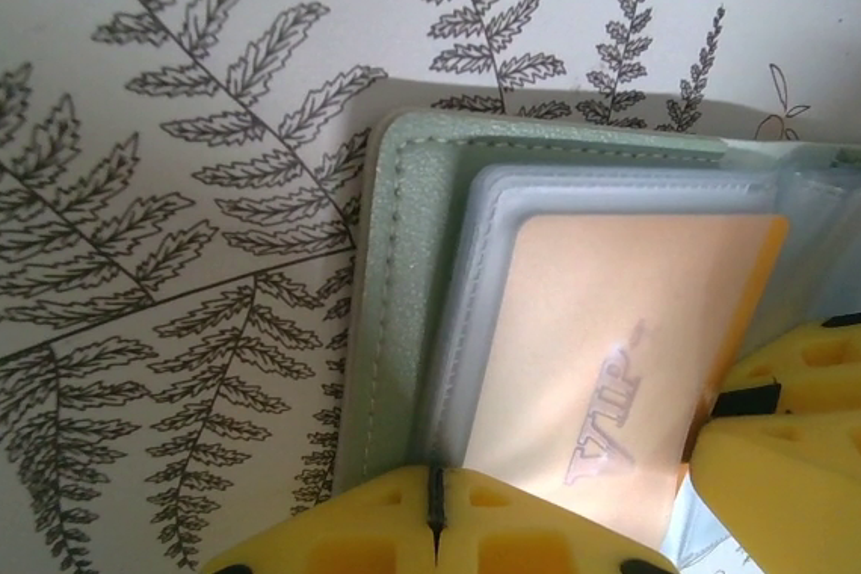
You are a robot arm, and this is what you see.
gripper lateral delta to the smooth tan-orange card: right 2.6 centimeters
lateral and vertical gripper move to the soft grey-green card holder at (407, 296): left 0.4 centimeters, up 3.5 centimeters
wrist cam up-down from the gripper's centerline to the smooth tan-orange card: up 2.2 centimeters
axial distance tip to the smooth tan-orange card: 1.1 centimeters
